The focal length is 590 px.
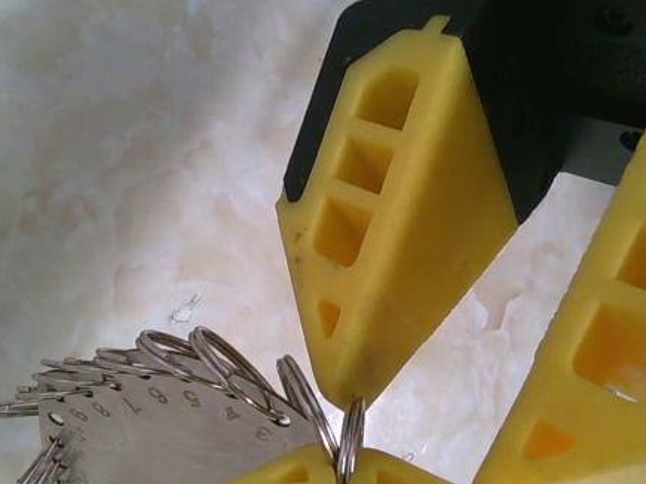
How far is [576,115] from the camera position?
12.3cm

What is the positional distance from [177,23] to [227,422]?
0.223 metres

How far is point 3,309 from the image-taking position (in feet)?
0.692

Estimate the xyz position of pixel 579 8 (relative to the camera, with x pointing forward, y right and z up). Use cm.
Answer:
(10.0, 4.4, 4.0)

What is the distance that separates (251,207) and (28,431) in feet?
0.410

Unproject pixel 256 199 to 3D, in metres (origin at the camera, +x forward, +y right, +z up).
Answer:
(0.267, -0.030, 0.019)

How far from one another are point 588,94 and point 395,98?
0.043 metres

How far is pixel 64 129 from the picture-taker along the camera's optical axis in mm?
242

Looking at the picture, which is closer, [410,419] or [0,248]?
[0,248]

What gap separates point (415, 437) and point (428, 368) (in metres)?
0.033

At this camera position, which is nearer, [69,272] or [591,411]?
[591,411]

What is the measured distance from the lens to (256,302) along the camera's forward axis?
0.251 meters

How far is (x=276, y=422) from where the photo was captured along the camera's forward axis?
10.8cm

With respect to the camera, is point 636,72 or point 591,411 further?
point 636,72

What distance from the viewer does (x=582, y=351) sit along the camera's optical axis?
0.244 feet

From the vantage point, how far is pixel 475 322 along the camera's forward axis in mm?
296

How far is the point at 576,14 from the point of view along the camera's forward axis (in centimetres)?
10.2

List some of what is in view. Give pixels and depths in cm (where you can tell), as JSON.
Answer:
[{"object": "table", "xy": [95, 172], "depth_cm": 24.1}, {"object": "keyring", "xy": [170, 417]}]
